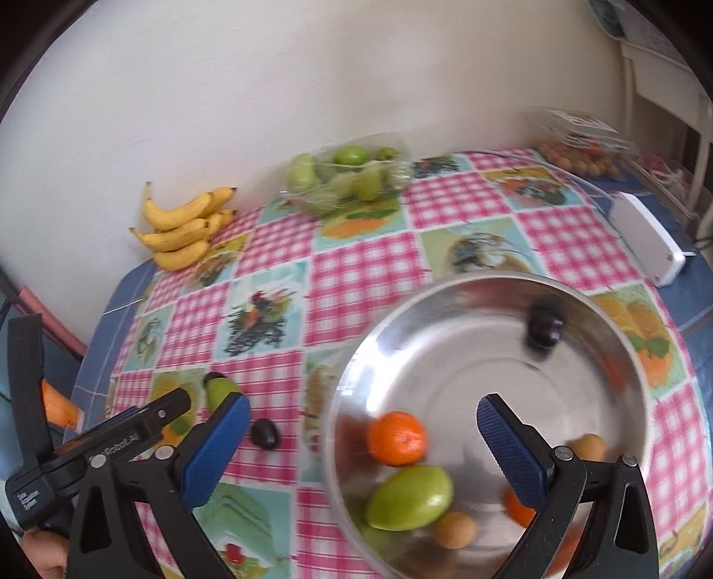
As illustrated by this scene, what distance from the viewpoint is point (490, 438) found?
9.3 cm

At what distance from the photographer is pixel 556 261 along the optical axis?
219 mm

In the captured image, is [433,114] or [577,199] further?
[433,114]

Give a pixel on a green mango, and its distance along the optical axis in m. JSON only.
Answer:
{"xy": [410, 497], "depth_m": 0.127}

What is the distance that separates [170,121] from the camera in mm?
302

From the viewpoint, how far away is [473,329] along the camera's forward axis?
0.208 metres

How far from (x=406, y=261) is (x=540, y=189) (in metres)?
0.222

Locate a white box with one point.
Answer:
(651, 241)

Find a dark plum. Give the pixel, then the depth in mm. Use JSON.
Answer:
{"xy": [546, 328], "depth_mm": 168}

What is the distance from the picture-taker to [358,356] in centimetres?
19.2

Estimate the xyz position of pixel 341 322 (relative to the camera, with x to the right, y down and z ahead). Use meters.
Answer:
(-0.019, 0.008, 0.253)

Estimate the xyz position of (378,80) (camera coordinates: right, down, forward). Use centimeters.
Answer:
(2.6, -35.9, 30.7)

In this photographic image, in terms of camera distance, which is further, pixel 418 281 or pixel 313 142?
pixel 313 142

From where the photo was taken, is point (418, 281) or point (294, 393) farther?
point (418, 281)

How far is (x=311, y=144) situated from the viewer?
394mm

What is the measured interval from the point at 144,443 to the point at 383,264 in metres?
0.257

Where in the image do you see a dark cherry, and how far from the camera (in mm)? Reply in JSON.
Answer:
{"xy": [265, 433], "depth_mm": 190}

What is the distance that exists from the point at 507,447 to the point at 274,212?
1.523ft

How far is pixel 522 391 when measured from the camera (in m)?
0.170

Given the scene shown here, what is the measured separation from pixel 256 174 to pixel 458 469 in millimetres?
516

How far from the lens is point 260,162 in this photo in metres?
0.408
